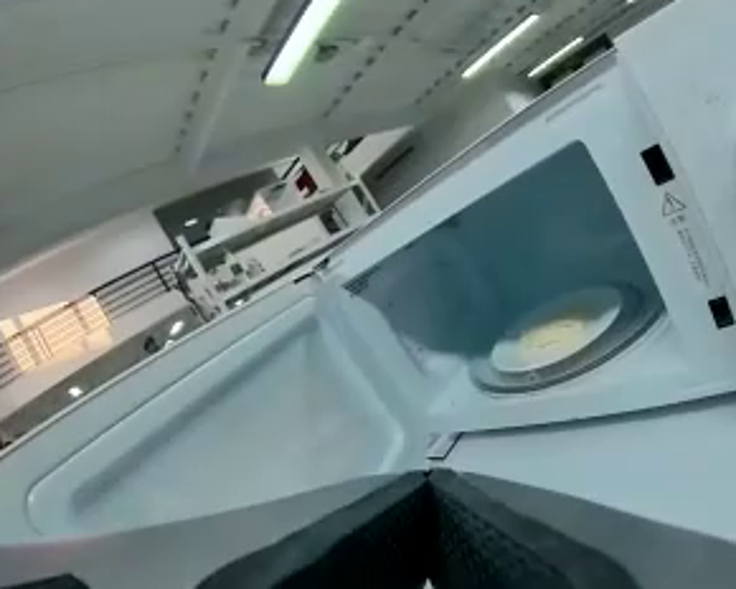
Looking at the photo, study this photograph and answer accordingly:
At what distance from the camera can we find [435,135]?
15.461ft

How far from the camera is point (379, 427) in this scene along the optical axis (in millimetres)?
395

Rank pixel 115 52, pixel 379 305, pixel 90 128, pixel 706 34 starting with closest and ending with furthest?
pixel 706 34 → pixel 379 305 → pixel 115 52 → pixel 90 128

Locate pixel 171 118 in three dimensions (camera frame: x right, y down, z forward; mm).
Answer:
(-1613, -1391, 2838)

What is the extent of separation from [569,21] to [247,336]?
5.75m

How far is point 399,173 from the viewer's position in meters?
4.90

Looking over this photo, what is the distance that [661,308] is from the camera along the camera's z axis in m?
0.28

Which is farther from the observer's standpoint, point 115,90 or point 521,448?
point 115,90

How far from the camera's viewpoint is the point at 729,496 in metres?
0.15

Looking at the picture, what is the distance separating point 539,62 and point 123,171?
4941mm

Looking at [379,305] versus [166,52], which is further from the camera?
[166,52]

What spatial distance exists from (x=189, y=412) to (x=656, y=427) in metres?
0.35

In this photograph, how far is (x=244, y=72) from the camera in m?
2.81

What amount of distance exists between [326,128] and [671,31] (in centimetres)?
473.9

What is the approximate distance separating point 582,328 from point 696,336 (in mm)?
139

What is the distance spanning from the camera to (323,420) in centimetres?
35.1

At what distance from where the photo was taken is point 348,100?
4319 millimetres

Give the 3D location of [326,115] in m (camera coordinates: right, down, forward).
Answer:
(-0.548, -2.156, 4.439)

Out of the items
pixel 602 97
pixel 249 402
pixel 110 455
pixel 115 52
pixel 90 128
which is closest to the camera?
pixel 602 97

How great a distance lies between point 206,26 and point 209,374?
2.70 meters

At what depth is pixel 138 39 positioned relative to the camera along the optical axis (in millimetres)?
1895

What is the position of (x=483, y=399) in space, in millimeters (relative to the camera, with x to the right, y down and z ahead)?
(119, 112, 384)

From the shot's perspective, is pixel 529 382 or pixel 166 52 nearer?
pixel 529 382
